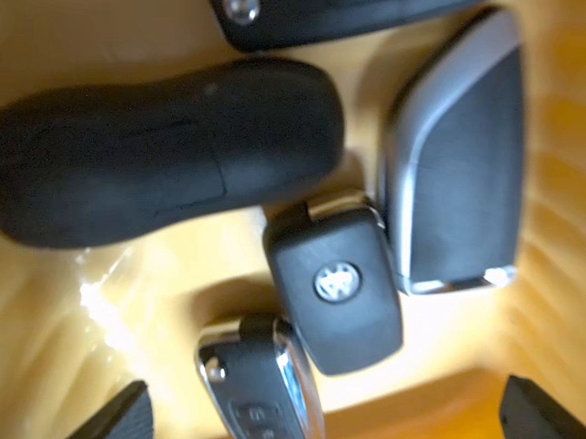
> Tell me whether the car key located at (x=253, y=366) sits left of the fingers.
yes
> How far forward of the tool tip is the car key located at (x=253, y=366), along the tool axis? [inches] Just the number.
0.6
